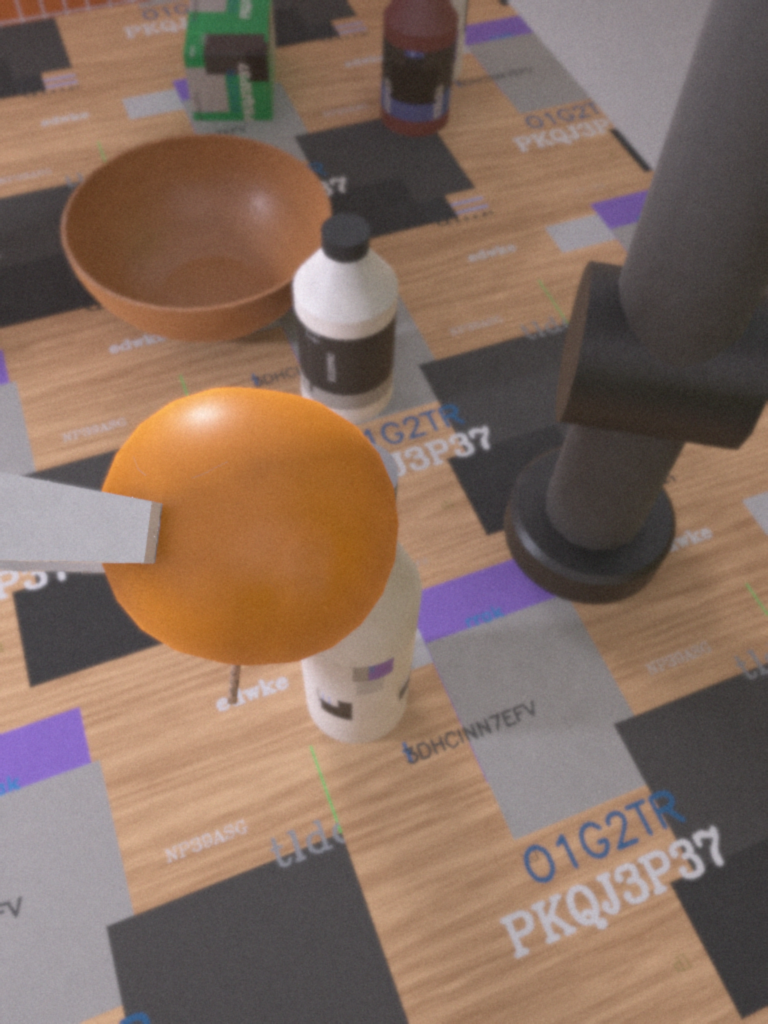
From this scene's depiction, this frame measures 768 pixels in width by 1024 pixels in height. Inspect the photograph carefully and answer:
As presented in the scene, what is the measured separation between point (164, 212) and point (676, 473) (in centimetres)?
45.0

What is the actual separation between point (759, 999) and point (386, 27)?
0.755 meters

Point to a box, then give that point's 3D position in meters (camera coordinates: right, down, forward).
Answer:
(230, 60), at (-0.136, -0.399, 0.768)

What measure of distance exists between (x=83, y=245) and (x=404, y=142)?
326 millimetres

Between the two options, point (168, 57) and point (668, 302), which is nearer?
point (668, 302)

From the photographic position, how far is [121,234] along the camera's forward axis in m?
0.685

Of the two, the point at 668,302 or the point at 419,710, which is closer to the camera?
the point at 668,302

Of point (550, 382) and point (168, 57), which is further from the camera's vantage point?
point (168, 57)

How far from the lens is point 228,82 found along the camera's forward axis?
785 millimetres

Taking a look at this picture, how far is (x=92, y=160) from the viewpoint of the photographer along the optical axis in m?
0.781

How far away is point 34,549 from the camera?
178 millimetres

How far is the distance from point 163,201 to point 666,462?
463mm

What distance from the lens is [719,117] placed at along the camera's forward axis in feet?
1.014

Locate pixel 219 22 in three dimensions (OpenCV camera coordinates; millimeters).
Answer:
(-150, -445, 790)

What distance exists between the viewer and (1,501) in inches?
7.04

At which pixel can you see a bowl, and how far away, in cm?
[195, 234], 71.5 cm

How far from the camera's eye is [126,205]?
686mm

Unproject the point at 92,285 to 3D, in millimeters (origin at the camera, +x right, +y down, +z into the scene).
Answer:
(-198, -154, 591)

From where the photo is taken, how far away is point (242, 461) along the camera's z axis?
18.6 centimetres
